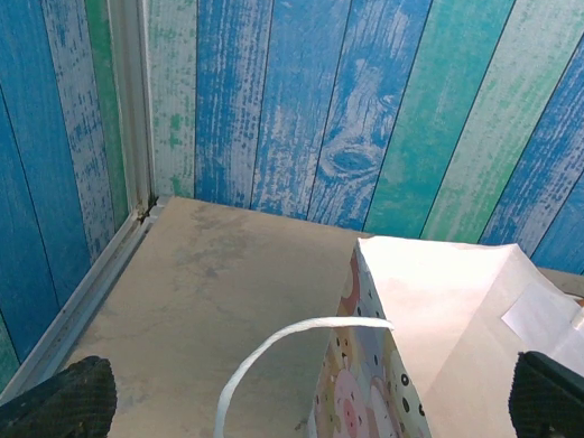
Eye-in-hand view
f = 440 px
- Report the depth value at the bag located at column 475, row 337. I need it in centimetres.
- 32.7 cm
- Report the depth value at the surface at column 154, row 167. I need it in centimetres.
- 70.9 cm
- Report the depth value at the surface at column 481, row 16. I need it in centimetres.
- 52.2 cm
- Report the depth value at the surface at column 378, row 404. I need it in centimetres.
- 23.6 cm
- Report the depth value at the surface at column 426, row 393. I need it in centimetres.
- 40.3 cm
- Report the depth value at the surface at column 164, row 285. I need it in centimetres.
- 56.6 cm
